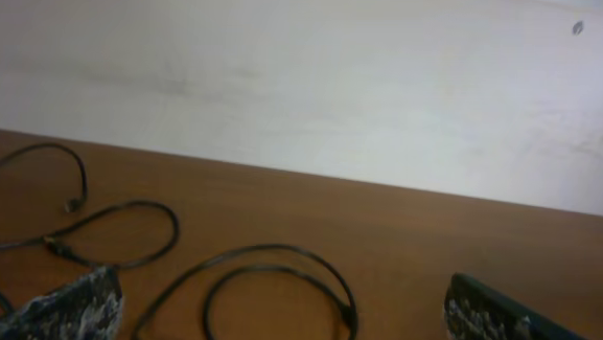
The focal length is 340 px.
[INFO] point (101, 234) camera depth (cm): 39.6
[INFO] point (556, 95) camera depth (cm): 62.0
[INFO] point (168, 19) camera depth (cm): 53.1
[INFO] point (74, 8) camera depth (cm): 51.6
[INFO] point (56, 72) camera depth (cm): 55.3
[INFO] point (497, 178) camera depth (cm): 68.4
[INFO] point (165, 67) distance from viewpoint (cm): 56.0
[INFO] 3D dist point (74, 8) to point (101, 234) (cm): 37.2
